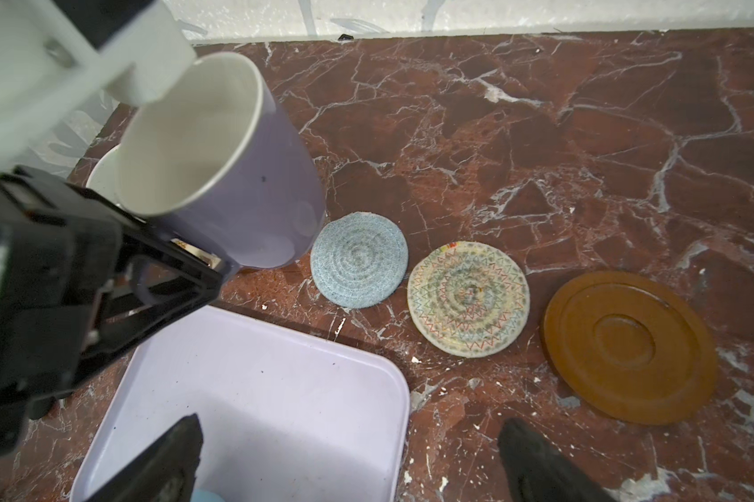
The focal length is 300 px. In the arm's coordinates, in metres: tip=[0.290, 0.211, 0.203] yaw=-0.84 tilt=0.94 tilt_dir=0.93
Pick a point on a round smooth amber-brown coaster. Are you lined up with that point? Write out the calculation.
Round smooth amber-brown coaster: at (629, 349)
Where the gripper would land if it went straight down: (402, 419)
Error right in the image ≈ 0.180 m
Error up in the image ≈ 0.044 m
Image right, in the arm's axes = (cos(yaw), sin(yaw)) = (cos(-0.84), sin(-0.84)) = (0.667, -0.745)
Image up, in the arm's axes = (-sin(yaw), cos(yaw)) = (0.745, 0.667)
Move = error right · image right + error up · image up = 0.180 · (0.667, -0.745) + 0.044 · (0.745, 0.667) = (0.153, -0.105) m
Target = tip + move = (0.290, 0.211) + (0.153, -0.105) = (0.443, 0.106) m
Distance to move = √(0.153² + (-0.105)²) = 0.186 m
Lined up (within 0.02 m)? 0.186 ≥ 0.02, so no
